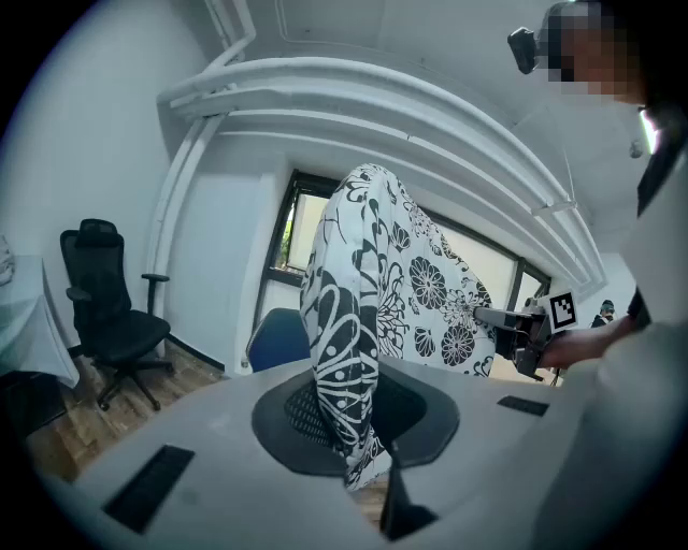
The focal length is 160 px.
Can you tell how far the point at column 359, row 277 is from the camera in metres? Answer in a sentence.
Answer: From where the picture was taken, the point at column 359, row 277 is about 0.078m away.
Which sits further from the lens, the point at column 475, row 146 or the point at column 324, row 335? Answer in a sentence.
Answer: Between the point at column 475, row 146 and the point at column 324, row 335, the one that lies farther from the camera is the point at column 475, row 146.
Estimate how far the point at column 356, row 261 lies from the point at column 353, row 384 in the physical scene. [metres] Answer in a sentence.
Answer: From the point at column 353, row 384 to the point at column 356, row 261 it is 0.058m.
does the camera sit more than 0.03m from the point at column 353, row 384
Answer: Yes
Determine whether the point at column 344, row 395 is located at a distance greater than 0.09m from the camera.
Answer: No
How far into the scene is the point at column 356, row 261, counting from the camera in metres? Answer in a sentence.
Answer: The distance between the lens and the point at column 356, row 261 is 0.080m.
